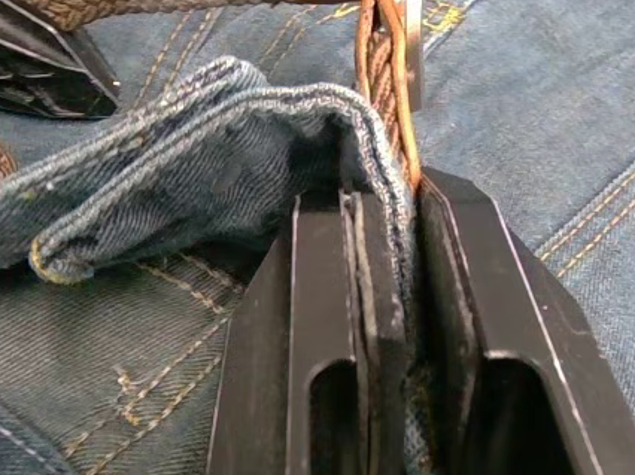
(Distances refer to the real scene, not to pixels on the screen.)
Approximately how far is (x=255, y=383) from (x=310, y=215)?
2.3 cm

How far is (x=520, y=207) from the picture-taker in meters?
0.130

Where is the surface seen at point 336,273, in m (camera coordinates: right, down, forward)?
(0.002, 0.004, 0.067)

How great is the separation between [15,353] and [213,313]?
38 mm

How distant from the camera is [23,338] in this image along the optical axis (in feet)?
0.355

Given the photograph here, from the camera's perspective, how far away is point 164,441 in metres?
0.100

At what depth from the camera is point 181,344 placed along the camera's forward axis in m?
0.109

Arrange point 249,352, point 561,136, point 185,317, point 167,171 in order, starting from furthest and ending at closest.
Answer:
1. point 561,136
2. point 185,317
3. point 167,171
4. point 249,352

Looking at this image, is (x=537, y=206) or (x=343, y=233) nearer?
(x=343, y=233)

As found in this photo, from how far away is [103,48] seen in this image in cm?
16.6

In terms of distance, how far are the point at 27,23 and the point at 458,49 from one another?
0.370 ft

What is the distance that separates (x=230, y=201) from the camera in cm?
9.4

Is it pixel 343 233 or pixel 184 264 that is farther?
pixel 184 264

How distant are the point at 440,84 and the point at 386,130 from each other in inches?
3.20

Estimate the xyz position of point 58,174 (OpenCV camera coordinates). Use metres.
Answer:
(-0.038, -0.009, 0.086)

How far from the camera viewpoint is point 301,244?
0.070 metres

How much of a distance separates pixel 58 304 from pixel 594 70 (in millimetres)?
152

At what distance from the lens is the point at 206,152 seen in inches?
3.36

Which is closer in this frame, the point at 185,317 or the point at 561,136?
the point at 185,317

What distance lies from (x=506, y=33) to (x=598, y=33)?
30 millimetres

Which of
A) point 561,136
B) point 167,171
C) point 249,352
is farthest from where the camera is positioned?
point 561,136

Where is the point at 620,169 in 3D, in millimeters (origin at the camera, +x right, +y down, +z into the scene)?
(74, -17, 140)

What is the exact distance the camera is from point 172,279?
10.4cm
